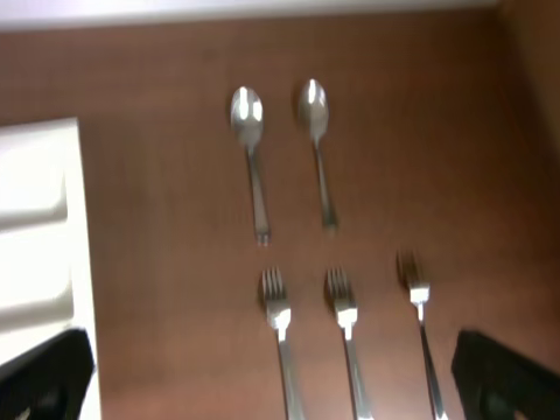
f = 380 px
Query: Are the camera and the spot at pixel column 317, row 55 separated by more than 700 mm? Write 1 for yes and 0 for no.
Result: 0
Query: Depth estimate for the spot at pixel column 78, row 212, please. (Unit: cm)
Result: Roughly 39.1 cm.
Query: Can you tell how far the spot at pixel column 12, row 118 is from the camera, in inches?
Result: I'd say 18.1 in.
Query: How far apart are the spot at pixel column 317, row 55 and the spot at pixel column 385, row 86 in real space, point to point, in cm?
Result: About 10.5 cm.
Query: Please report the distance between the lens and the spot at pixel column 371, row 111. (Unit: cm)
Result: It's about 52.1 cm away.
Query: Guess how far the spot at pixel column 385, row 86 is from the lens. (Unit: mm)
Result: 535 mm.
